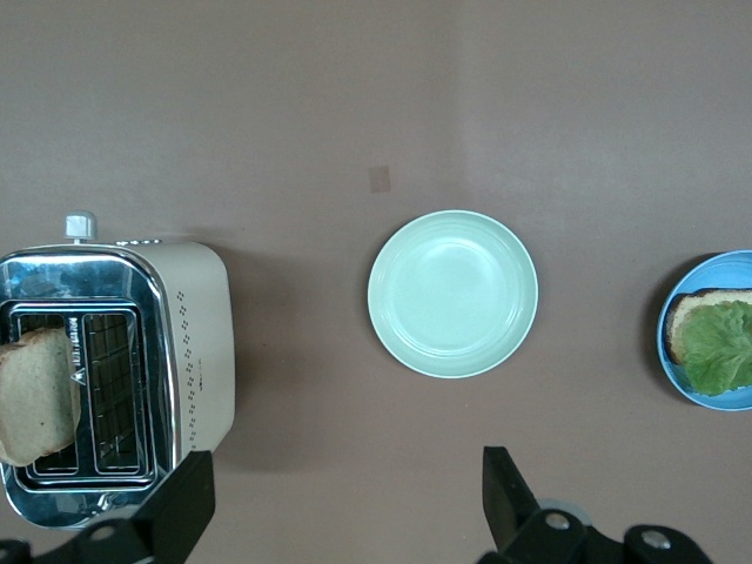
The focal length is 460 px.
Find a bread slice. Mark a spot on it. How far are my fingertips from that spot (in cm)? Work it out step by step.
Where the fingertips would meet: at (351, 459), depth: about 16.4 cm
Bread slice: at (40, 398), depth: about 36.7 cm
Ahead = object depth - fingertip depth = 36.7 - 16.4 = 20.3 cm
Right of the fingertips: about -26.5 cm
Down from the fingertips: about 2.9 cm
Total distance = sqrt(ahead^2 + right^2 + down^2) = sqrt(20.3^2 + (-26.5)^2 + 2.9^2) = 33.5 cm
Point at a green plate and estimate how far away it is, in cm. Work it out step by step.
Position in the image: (452, 284)
Edges: (368, 294), (537, 294)
Apparent span = 537 - 368 = 169 px
Actual span: about 19.8 cm
Distance = focal length * actual span / apparent span = 460 * 19.8 / 169 = 53.9 cm
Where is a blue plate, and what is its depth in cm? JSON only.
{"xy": [726, 270], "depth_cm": 54.7}
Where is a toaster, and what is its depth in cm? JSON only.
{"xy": [142, 304], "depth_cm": 36.7}
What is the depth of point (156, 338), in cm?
37.3
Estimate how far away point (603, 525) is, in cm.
59.6
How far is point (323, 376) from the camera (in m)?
0.564
